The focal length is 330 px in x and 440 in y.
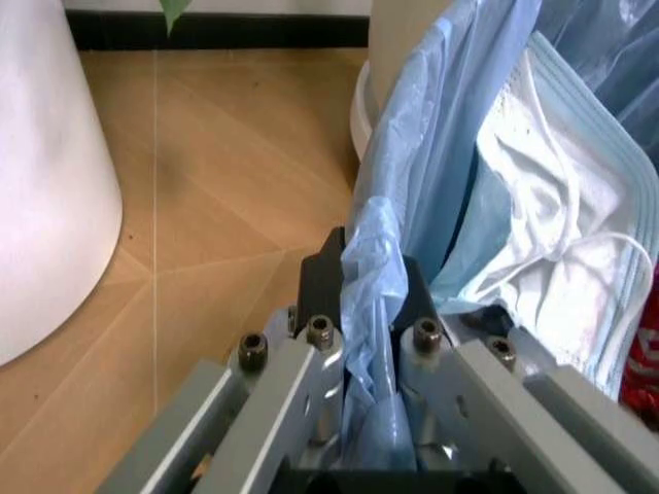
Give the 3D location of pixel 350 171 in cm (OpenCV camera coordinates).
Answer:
(4.6, -11.3, 65.7)

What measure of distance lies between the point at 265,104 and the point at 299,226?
0.25 m

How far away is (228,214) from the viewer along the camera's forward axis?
55.6 centimetres

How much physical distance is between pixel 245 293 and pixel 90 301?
0.672 feet

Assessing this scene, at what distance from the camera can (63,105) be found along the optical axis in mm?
350

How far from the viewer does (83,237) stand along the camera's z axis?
16.16 inches

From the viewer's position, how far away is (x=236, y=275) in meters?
0.51

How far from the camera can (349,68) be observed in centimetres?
81.6

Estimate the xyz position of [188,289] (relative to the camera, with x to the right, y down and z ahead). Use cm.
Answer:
(-20.0, 4.5, 48.2)

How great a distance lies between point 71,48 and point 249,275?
29.6 cm

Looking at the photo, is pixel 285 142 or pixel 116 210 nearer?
pixel 116 210

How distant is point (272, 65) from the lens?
762 millimetres

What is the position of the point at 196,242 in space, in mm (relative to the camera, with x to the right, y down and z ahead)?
(-204, -7, 520)

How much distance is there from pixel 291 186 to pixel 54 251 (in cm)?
35.0

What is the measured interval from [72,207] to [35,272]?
0.06 meters

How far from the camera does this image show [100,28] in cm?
66.3

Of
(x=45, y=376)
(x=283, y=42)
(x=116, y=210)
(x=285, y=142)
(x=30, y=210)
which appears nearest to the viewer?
(x=30, y=210)

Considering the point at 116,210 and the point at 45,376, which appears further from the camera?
the point at 116,210

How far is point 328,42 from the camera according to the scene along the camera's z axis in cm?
82.9

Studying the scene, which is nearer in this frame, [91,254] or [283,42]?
[91,254]

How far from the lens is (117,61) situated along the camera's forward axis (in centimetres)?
67.9

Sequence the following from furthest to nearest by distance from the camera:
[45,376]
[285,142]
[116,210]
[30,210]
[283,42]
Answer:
[283,42]
[285,142]
[116,210]
[45,376]
[30,210]

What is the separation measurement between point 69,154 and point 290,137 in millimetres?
380
